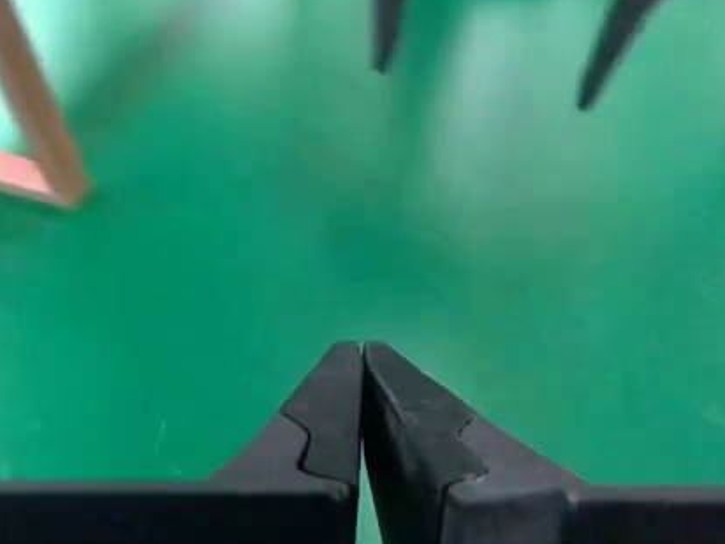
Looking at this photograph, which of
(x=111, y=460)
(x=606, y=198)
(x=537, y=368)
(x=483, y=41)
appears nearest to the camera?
(x=111, y=460)

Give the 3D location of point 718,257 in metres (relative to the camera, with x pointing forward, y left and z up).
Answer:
(0.285, -0.169, 0.007)

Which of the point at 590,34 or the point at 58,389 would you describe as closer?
the point at 58,389

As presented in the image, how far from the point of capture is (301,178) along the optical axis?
30.0 centimetres

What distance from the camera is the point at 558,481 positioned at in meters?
0.06

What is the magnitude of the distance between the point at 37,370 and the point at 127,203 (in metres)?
0.10

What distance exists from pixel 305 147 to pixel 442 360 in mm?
145

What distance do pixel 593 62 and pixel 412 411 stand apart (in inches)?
6.97

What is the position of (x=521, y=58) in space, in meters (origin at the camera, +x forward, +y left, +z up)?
(0.378, -0.102, 0.138)

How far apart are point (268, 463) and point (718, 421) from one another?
23.1cm

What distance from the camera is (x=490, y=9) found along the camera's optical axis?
415mm

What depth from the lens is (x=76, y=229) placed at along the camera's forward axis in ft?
0.89

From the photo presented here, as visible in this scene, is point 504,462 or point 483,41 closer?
point 504,462

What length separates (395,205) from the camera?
29.3cm

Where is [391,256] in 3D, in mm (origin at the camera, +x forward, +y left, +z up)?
(273, -13, 8)

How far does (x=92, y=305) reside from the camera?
245mm

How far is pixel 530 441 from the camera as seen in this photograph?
0.22 metres

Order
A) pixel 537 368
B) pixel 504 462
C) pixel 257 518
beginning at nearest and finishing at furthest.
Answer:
pixel 257 518 → pixel 504 462 → pixel 537 368

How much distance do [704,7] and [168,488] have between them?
20.17 inches

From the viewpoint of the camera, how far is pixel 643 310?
264mm

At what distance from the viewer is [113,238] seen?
10.57 inches

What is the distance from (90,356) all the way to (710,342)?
0.26 m
